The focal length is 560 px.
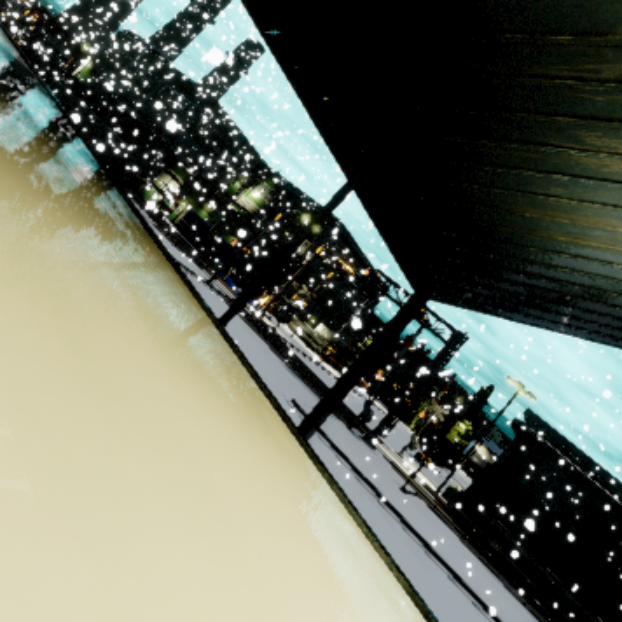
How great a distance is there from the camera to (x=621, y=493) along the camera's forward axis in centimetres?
4866

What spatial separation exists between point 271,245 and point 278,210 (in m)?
6.59

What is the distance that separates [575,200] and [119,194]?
4.71 metres

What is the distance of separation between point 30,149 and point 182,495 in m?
1.91

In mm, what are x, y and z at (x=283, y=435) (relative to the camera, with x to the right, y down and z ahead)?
(-100, 493, 2420)

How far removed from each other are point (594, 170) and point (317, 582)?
197 inches

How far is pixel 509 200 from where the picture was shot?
636cm

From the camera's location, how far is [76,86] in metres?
70.3

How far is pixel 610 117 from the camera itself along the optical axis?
4413 millimetres

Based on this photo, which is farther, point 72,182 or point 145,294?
point 72,182

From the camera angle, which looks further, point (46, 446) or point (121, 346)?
point (121, 346)

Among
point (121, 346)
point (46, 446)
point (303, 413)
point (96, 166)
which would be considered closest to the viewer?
point (46, 446)

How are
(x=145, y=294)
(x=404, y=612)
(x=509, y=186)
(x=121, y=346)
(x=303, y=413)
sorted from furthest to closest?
(x=303, y=413)
(x=509, y=186)
(x=145, y=294)
(x=404, y=612)
(x=121, y=346)

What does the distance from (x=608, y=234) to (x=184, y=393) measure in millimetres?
5964

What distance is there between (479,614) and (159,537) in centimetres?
2325

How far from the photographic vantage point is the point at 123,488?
3.80ft

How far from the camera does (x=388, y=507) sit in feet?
79.0

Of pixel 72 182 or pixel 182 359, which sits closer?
pixel 182 359

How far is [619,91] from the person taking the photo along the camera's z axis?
13.5 feet

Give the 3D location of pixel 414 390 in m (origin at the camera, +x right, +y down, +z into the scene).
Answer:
(6.41, 4.55, 34.44)

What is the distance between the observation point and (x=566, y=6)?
11.7 ft

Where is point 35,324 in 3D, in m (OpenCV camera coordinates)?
(-0.62, 0.02, 1.35)

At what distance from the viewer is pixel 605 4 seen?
3417 mm
